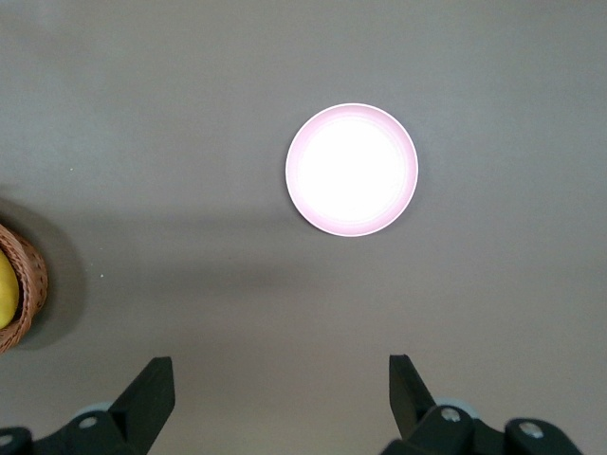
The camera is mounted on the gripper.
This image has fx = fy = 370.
Do you know how wide the pink plate @ <353, 156> is? Don't use digits.

Twenty centimetres.

